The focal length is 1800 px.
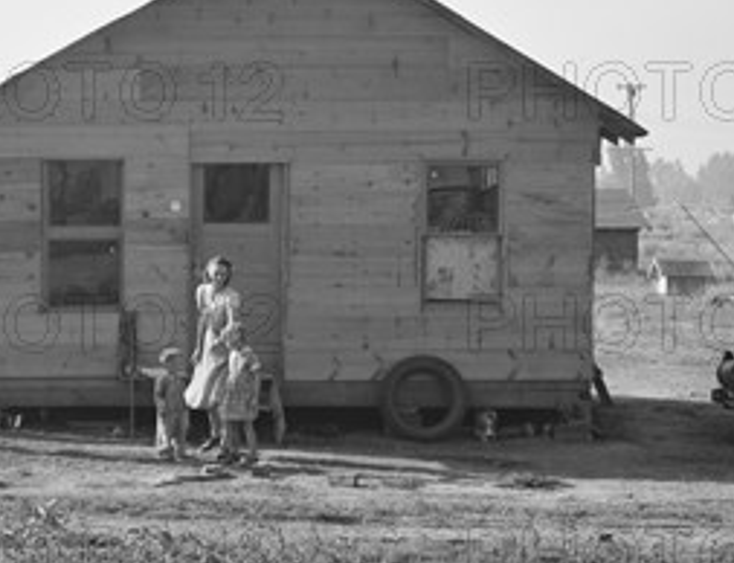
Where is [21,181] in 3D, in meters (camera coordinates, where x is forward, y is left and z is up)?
(17.77, 3.44, 1.00)

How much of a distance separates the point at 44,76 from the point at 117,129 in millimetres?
890

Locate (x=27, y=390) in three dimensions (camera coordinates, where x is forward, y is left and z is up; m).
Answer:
(17.85, 3.39, -1.09)

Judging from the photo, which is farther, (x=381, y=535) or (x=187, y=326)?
(x=187, y=326)

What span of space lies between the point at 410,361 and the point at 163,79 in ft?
12.3

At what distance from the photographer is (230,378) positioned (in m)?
15.6

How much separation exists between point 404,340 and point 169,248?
8.39ft

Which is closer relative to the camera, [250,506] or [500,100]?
[250,506]

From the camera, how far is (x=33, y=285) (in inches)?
699

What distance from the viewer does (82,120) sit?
1781 cm

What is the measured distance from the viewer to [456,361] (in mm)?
18420

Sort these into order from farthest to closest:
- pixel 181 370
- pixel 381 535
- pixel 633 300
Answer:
pixel 633 300, pixel 181 370, pixel 381 535

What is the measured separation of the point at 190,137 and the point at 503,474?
15.2ft

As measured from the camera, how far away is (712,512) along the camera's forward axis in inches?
577

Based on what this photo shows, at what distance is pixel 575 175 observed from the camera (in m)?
18.6

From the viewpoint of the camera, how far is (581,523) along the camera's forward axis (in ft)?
45.3

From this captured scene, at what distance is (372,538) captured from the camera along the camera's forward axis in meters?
12.7

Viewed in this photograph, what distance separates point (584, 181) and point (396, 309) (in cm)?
230

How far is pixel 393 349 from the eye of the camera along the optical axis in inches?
723

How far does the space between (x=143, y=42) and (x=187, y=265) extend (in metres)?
2.28

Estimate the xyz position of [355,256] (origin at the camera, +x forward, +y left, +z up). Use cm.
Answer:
(1828, 12, 25)

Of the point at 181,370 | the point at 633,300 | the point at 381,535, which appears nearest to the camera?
the point at 381,535

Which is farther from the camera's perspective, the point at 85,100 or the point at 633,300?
the point at 633,300
